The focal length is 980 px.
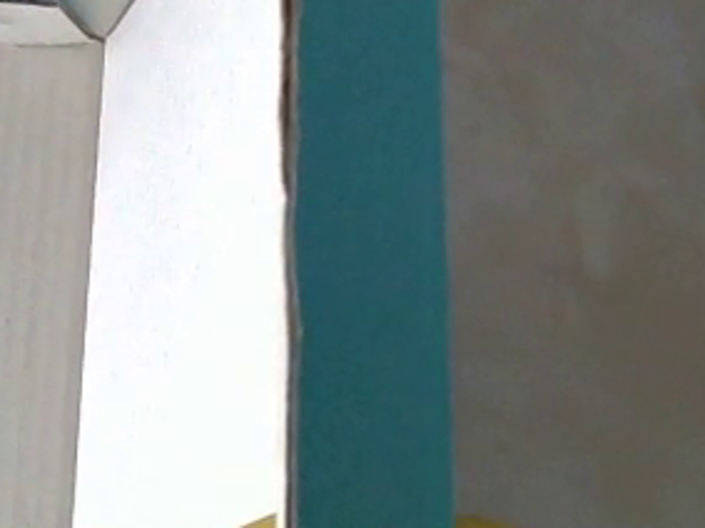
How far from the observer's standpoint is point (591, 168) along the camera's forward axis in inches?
7.55

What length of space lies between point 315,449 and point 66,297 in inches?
5.58

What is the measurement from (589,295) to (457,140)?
4.0cm

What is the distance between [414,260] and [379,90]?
0.035 ft

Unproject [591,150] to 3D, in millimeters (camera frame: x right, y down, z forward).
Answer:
(47, -23, 192)

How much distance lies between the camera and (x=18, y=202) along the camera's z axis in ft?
0.630

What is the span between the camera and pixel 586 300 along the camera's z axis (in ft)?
0.615

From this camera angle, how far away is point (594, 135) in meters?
0.193

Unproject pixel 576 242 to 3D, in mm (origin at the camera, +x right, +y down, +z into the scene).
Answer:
(44, -4, 189)

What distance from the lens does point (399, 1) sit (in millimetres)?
61

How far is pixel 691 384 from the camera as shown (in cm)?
18.4

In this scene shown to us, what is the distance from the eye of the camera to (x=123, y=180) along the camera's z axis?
18.1 cm

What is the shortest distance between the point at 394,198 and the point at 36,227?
146mm

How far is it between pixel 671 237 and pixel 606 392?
3.3cm

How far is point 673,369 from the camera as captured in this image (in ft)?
0.606

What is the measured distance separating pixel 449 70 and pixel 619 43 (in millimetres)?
35

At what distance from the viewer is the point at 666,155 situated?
0.191m

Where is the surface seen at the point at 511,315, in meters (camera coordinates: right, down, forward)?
(0.030, 0.010, 0.188)
